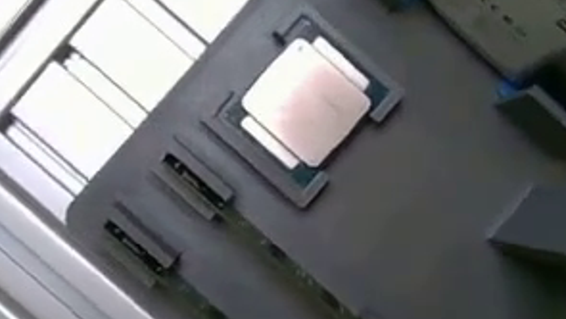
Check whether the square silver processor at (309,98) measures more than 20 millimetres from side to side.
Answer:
Yes
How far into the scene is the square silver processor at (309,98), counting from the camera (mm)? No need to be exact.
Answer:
308
